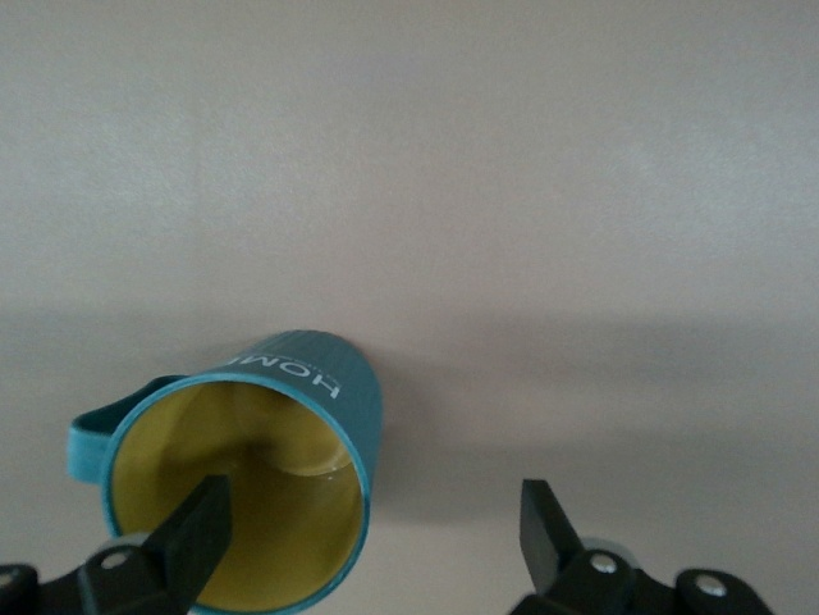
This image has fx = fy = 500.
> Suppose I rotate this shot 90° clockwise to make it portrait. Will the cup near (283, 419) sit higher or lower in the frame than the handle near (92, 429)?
Lower
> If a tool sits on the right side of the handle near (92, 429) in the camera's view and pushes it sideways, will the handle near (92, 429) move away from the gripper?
Yes
